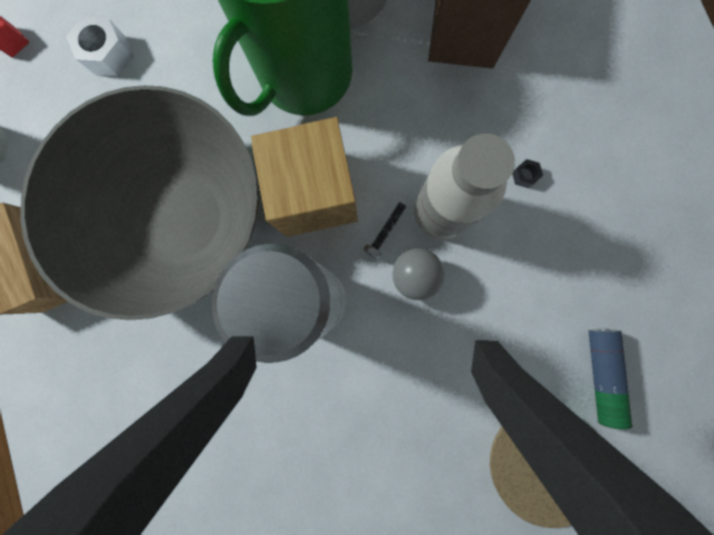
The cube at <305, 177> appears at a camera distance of 9.0 inches.
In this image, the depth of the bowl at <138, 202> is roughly 11.4 inches.
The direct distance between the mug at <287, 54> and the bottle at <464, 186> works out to 5.7 inches.
